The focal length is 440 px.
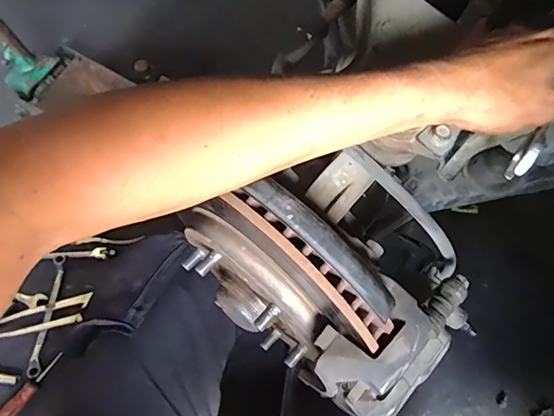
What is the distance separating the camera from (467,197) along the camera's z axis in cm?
53.8

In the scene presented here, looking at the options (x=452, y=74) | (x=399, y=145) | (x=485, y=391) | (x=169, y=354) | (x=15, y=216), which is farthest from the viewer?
(x=485, y=391)

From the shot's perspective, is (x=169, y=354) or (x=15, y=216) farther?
(x=169, y=354)

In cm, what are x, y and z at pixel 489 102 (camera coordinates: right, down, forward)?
(13.4, -6.7, 27.2)

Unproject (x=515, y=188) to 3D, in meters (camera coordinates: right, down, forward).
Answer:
(0.293, -0.024, 0.526)

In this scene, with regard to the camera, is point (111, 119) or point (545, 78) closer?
point (111, 119)

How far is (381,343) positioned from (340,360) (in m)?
0.035

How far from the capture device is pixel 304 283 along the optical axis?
0.350 metres

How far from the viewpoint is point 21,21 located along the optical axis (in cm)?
134.8

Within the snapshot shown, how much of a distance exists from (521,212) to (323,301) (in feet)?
2.844

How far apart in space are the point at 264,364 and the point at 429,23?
0.628 meters

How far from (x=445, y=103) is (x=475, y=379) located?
2.491ft

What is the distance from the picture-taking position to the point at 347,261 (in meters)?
0.294

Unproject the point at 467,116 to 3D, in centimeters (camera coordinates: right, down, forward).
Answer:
(12.3, -5.9, 27.8)

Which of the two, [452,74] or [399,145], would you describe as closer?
[452,74]

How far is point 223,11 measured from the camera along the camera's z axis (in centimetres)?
153.3

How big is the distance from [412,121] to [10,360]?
35.45 inches

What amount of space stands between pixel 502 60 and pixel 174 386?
0.510 metres

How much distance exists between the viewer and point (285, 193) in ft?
0.995

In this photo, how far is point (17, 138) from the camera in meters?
0.228

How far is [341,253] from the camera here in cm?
29.3

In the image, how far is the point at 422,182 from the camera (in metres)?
0.545

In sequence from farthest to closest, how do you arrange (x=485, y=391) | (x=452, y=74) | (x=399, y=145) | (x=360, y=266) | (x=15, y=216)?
(x=485, y=391) > (x=399, y=145) > (x=360, y=266) > (x=452, y=74) > (x=15, y=216)
